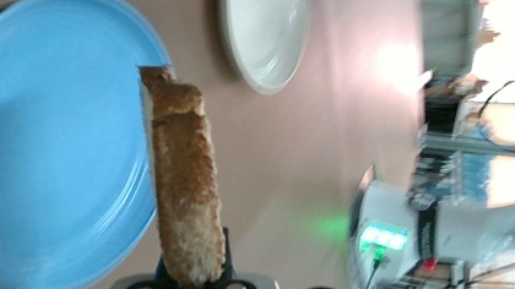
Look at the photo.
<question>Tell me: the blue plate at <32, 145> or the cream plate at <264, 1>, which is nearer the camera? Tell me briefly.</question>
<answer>That's the blue plate.</answer>
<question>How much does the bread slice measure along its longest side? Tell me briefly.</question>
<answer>around 64 millimetres</answer>
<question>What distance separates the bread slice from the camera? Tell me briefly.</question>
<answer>Close to 128 millimetres.</answer>
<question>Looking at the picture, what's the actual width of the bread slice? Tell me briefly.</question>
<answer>17 millimetres wide.</answer>
